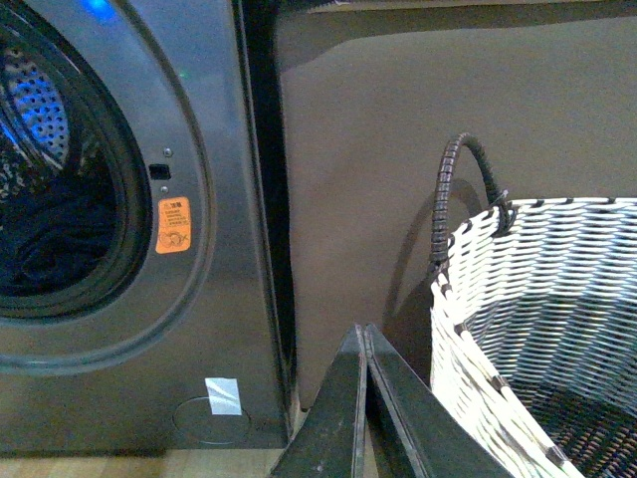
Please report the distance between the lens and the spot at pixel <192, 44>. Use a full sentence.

The range from the camera to the spot at pixel <192, 44> is 312 mm.

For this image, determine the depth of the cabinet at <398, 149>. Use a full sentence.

From where the picture was taken, the cabinet at <398, 149> is about 375 mm away.

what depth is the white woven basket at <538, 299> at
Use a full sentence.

Looking through the camera, the white woven basket at <538, 299> is about 454 mm away.

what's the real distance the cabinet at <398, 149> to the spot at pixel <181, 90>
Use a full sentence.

The distance of the cabinet at <398, 149> from the spot at pixel <181, 90> is about 200 mm.

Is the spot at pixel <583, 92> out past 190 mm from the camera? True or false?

true

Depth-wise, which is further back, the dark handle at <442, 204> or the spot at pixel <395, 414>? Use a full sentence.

As for the dark handle at <442, 204> and the spot at pixel <395, 414>, the farther away is the dark handle at <442, 204>.

